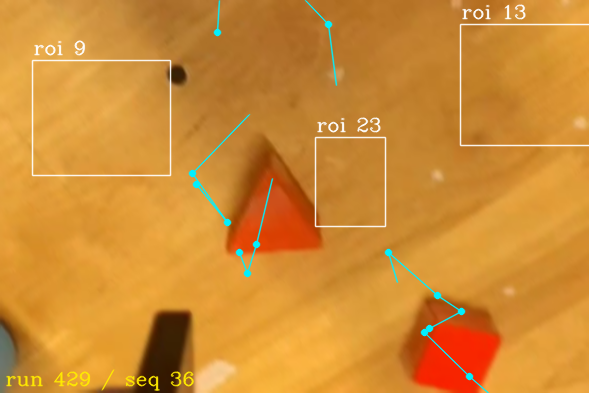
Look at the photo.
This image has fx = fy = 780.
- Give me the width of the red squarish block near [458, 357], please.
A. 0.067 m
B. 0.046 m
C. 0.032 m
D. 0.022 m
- B
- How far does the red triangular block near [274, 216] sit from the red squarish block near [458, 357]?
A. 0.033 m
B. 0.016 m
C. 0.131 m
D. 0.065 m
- C
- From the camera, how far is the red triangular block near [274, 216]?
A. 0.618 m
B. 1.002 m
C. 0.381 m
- C
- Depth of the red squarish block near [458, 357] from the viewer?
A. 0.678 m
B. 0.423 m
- B
